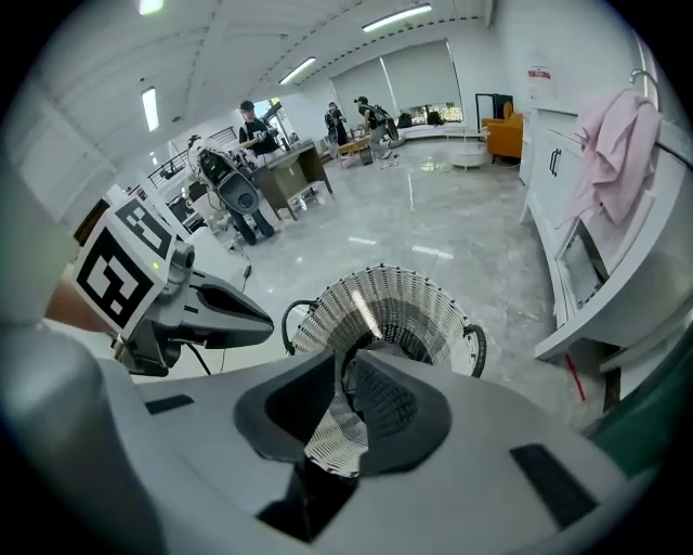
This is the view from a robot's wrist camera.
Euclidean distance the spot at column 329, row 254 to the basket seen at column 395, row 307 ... 83 centimeters
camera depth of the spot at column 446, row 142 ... 282 centimeters
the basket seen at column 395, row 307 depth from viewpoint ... 53 centimeters
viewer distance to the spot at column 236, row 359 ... 88 centimeters
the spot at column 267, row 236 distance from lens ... 204 centimeters
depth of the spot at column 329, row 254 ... 127 centimeters
